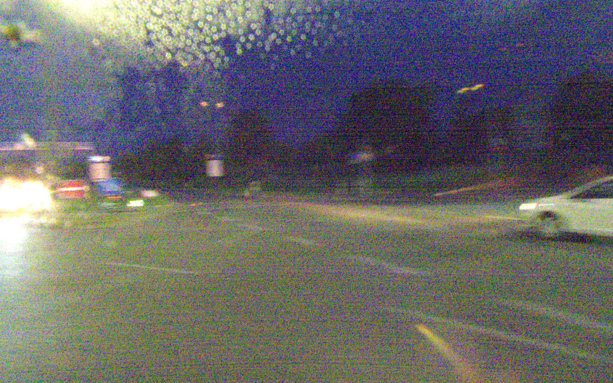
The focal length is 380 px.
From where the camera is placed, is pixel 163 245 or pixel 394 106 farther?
pixel 394 106

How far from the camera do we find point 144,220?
13.9 metres

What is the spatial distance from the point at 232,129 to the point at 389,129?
1963 cm

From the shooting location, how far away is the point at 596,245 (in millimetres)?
7806

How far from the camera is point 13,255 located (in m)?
7.79

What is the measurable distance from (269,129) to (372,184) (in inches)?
819

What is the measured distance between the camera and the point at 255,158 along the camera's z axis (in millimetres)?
49871

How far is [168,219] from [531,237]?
11.6 metres

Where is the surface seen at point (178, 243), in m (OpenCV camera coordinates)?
(-3.01, 1.19, 8.95)

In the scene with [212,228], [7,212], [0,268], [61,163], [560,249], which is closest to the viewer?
[0,268]

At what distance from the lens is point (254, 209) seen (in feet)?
59.2

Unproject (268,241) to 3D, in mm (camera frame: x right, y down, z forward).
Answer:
(-882, 1119, 8807)

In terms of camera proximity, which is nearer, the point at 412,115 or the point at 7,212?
the point at 7,212

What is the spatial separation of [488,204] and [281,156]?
36711mm

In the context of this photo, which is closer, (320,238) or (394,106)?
(320,238)

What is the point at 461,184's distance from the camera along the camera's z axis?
90.4 ft

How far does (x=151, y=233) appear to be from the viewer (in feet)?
34.8

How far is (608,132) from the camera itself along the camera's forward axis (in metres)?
38.7

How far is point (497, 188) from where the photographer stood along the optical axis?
27.6 meters

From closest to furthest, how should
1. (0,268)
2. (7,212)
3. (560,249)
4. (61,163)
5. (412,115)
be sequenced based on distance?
(0,268) → (560,249) → (61,163) → (7,212) → (412,115)

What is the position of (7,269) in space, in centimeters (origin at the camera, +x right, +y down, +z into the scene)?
(-511, 129, 645)

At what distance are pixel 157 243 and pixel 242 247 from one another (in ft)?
7.32

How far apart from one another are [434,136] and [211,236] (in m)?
35.1
